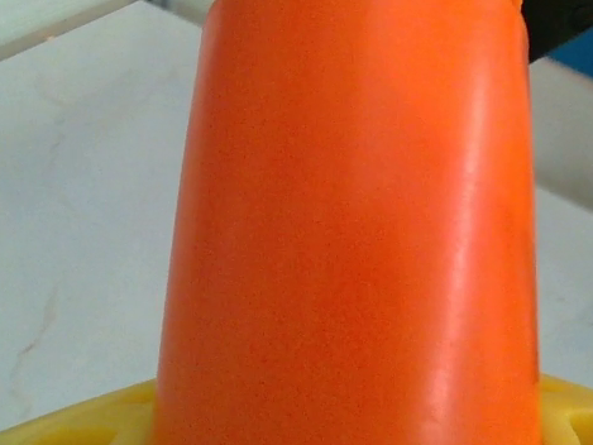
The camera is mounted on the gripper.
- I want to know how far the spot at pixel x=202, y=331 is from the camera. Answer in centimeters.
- 5.8 centimetres
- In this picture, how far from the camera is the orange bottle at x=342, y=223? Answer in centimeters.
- 5.4 centimetres
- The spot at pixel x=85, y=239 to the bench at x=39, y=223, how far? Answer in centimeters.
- 3.5 centimetres
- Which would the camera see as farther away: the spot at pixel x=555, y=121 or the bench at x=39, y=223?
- the spot at pixel x=555, y=121
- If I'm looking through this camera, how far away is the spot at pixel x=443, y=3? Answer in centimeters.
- 5.9 centimetres
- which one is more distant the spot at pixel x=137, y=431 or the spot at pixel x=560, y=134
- the spot at pixel x=560, y=134
